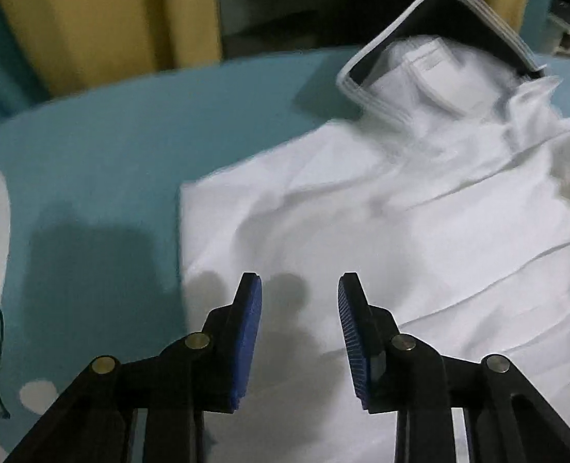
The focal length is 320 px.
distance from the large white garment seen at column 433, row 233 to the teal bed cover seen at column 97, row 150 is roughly 253 mm
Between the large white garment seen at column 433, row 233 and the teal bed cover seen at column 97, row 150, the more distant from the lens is the teal bed cover.
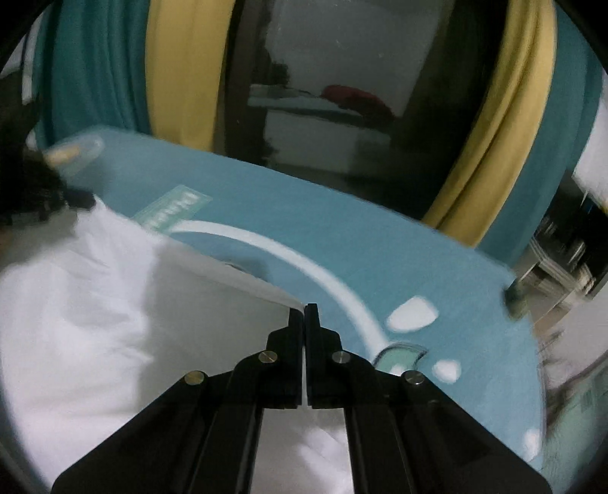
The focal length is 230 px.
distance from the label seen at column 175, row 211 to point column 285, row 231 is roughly 152 mm
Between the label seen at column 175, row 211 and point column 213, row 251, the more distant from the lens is the label seen at column 175, row 211.
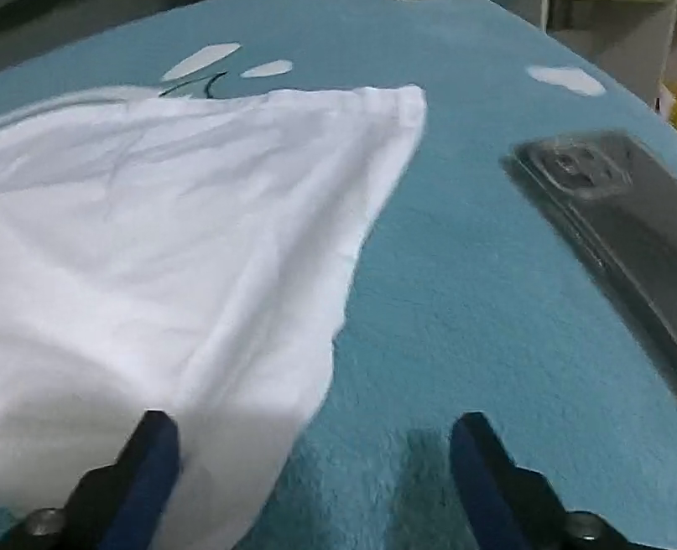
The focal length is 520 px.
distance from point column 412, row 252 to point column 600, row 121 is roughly 145 mm
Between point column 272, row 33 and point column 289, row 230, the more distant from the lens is point column 272, row 33.
